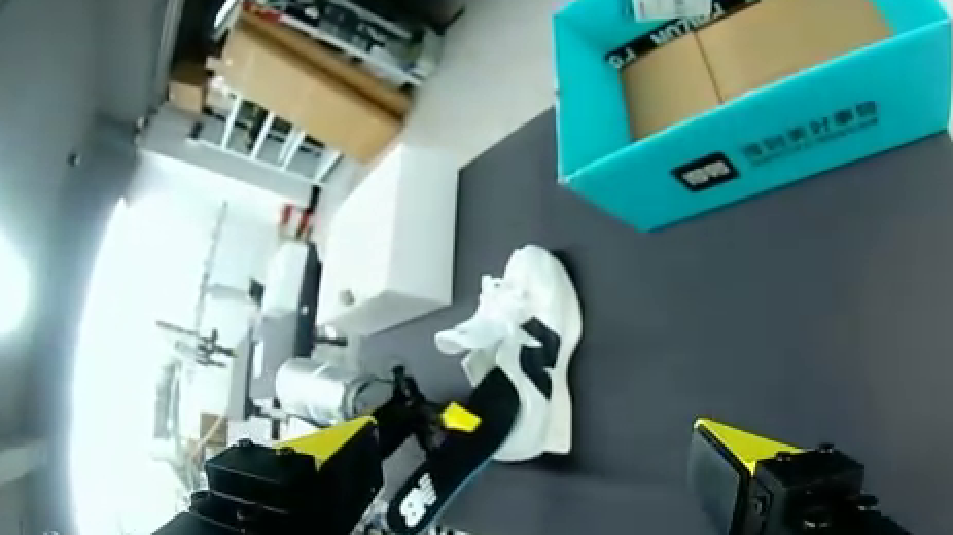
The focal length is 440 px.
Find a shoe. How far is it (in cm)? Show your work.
Pixel: (523, 328)
Opposite edges: (485, 278), (572, 444)
Size in pixels = √((572 − 485)² + (444 − 278)²) = 187 px
Physical size ≈ 24.8 cm
Depth = focal length × physical size / size in pixels = 440 × 24.8 / 187 = 58.4 cm
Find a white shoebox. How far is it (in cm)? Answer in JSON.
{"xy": [385, 276], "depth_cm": 70.0}
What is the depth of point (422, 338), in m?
0.836
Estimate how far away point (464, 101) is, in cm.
268.5
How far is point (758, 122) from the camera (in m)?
0.318
